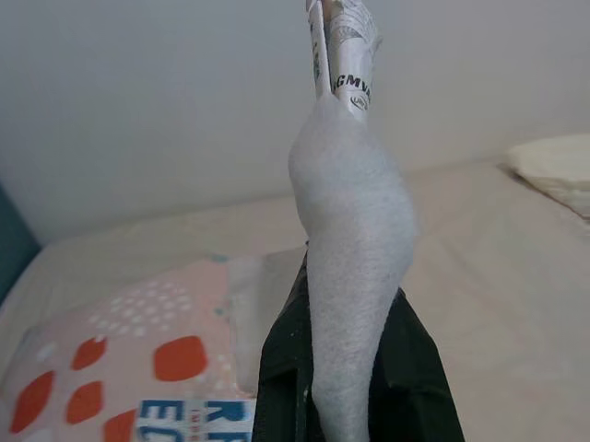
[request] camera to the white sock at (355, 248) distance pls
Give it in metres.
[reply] 0.066 metres
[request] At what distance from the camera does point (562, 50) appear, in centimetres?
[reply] 89.9 centimetres
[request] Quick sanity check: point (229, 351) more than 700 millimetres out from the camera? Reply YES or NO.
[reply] NO
